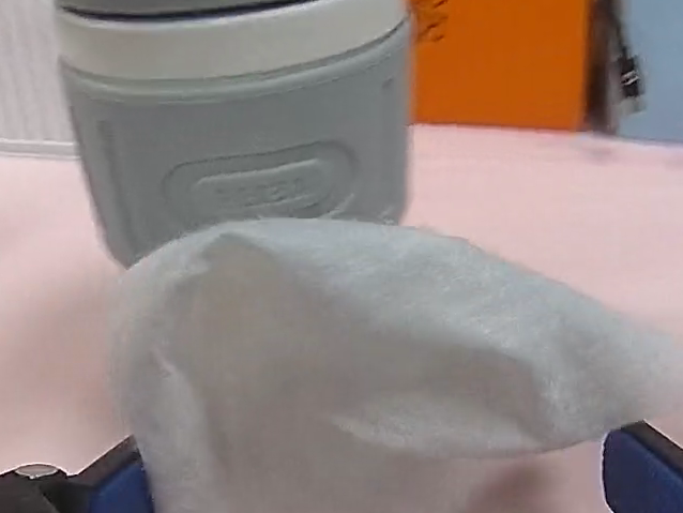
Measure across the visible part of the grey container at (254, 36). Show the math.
Physical size ≈ 7.4 cm
Opposite edges: (61, 68), (406, 12)
Apparent size = √((406 - 61)² + (68 - 12)²) = 350 px
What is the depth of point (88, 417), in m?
0.223
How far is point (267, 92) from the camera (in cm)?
15.0
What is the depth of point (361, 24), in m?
0.156
